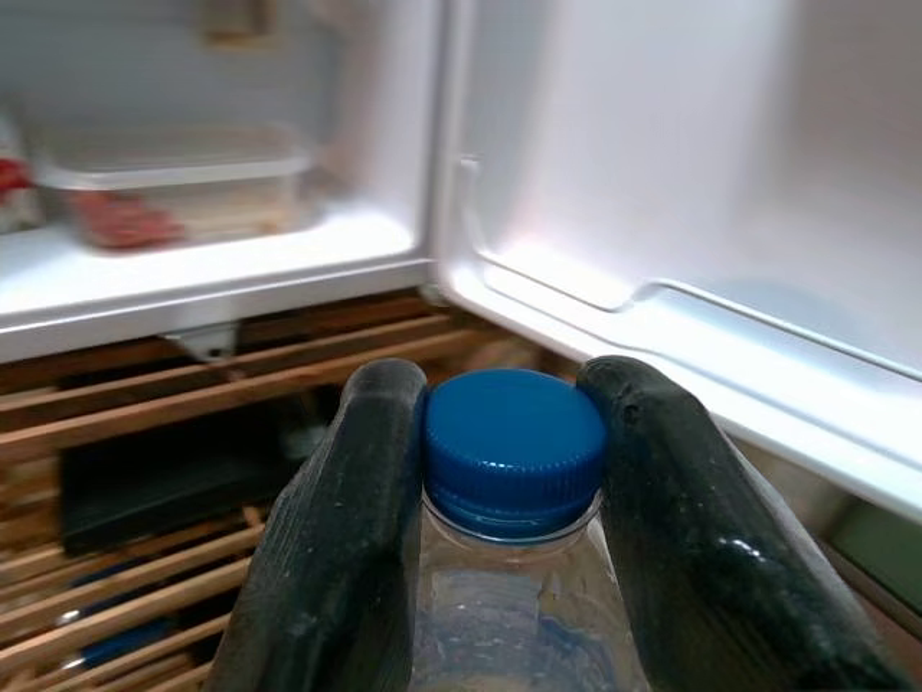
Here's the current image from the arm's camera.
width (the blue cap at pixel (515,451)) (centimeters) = 2.5
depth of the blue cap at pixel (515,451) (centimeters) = 7.9
